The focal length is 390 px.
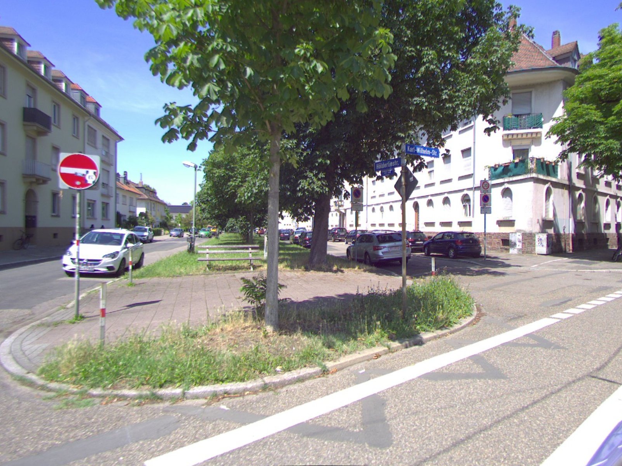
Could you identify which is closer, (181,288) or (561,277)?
(181,288)

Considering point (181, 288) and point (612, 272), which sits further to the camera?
point (612, 272)

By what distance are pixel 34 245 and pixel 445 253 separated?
27.0 meters

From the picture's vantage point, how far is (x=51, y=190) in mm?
28908

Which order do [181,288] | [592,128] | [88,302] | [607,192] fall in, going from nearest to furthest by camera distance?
1. [88,302]
2. [181,288]
3. [592,128]
4. [607,192]

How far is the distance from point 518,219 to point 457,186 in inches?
247

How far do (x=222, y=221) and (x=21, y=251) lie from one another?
12558mm

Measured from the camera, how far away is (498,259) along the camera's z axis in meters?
17.0

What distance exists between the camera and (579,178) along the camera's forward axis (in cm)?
2353

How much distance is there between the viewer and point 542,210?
20.1 m

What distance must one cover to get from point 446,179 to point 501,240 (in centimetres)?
720

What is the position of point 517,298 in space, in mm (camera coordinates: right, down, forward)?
(4678, 1429, 8588)

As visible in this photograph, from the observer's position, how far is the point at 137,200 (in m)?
75.0

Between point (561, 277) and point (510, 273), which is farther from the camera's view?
point (510, 273)

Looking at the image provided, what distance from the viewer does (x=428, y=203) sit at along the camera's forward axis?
3089cm

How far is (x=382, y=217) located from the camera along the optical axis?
1619 inches

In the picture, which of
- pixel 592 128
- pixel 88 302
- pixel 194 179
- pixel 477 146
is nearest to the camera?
pixel 88 302

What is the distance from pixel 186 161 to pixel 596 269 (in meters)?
18.4

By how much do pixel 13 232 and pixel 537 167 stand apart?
3036cm

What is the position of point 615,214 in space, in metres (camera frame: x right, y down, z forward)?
(23.21, -1.32, 28.61)

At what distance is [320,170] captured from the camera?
12.9 m

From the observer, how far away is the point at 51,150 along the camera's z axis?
29.2 meters

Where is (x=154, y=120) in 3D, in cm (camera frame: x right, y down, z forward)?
(-198, -137, 495)
